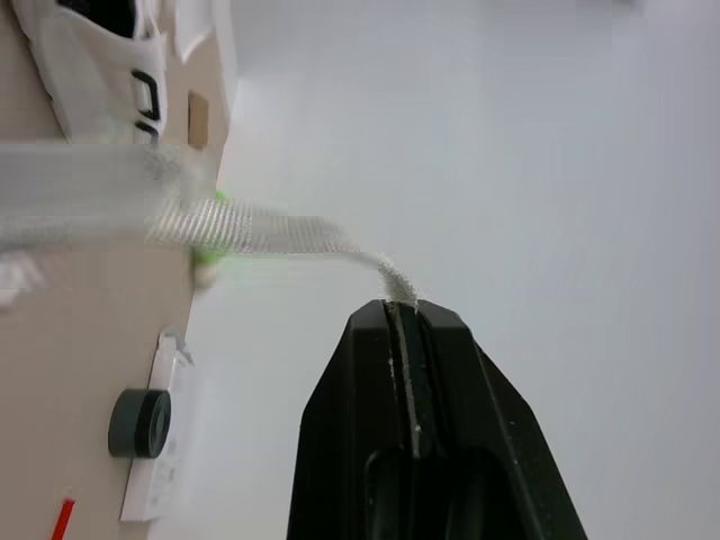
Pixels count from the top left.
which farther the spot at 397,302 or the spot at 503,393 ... spot at 397,302
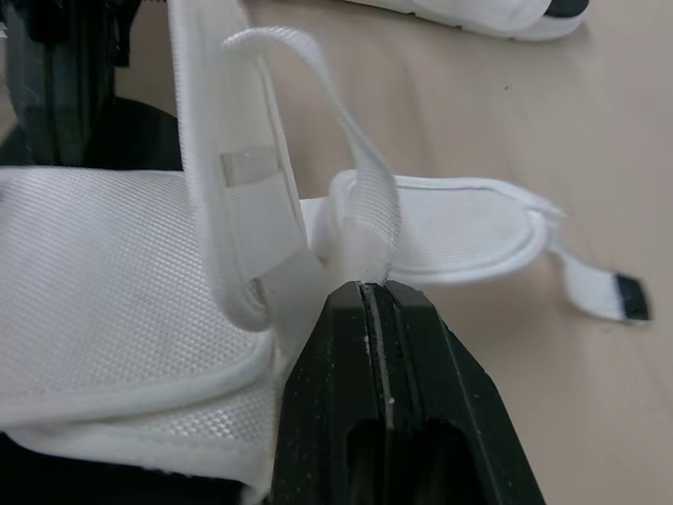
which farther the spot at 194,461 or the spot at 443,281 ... spot at 443,281
